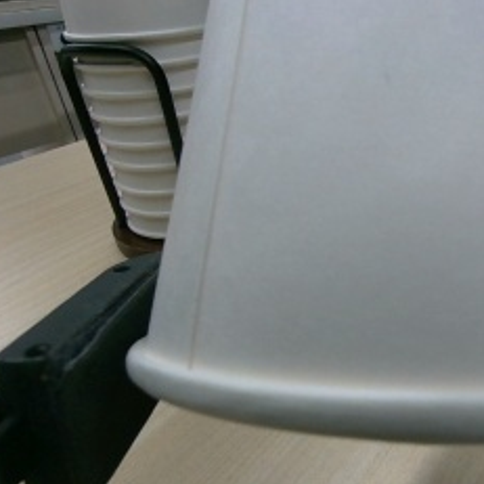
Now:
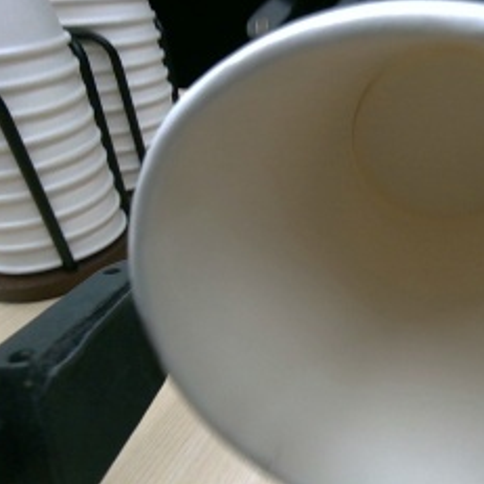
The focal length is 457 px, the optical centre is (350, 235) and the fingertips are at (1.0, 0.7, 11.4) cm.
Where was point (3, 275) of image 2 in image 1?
[144, 238]
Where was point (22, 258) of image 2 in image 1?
[161, 224]
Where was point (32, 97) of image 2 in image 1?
[188, 74]
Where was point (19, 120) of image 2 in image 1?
[176, 95]
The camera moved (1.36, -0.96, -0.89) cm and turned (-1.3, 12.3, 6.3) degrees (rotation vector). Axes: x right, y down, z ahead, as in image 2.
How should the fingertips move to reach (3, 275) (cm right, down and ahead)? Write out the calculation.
Match in image 1: (144, 238)
Lens distortion: small
With the camera's turn undone = (144, 238) rotated by (1.3, -12.3, -6.3) degrees = (13, 259)
Parallax in y = 259 − 275 = -16 px
Pixels from centre = 259 − 235 = 24 px
Depth = (focal length × move down − pixels from centre × move ahead) ÷ parallax = (457 × (-0.96) − 24 × (-0.89)) ÷ (-16) = (-438.72 − (-21.36)) ÷ (-16) = -417.36 ÷ (-16) = 26.1 cm
Right of the camera ≈ -20.1 cm
Down from the camera ≈ 2.3 cm
Offset = (right, down, depth) − fingertips = (-20.1, 2.3, 26.1) − (1.0, 0.7, 11.4) = (-21.1, 1.6, 14.7) cm
Would the fingertips close on that exact spot? no
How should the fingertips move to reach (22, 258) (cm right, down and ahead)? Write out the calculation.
Match in image 1: (161, 224)
Lens distortion: small
With the camera's turn undone = (161, 224) rotated by (1.3, -12.3, -6.3) degrees = (32, 241)
Parallax in y = 241 − 258 = -17 px
Pixels from centre = 241 − 235 = 6 px
Depth = (focal length × move down − pixels from centre × move ahead) ÷ parallax = (457 × (-0.96) − 6 × (-0.89)) ÷ (-17) = (-438.72 − (-5.34)) ÷ (-17) = -433.38 ÷ (-17) = 25.5 cm
Right of the camera ≈ -18.5 cm
Down from the camera ≈ 1.3 cm
Offset = (right, down, depth) − fingertips = (-18.5, 1.3, 25.5) − (1.0, 0.7, 11.4) = (-19.5, 0.6, 14.1) cm
Would the fingertips close on that exact spot? no
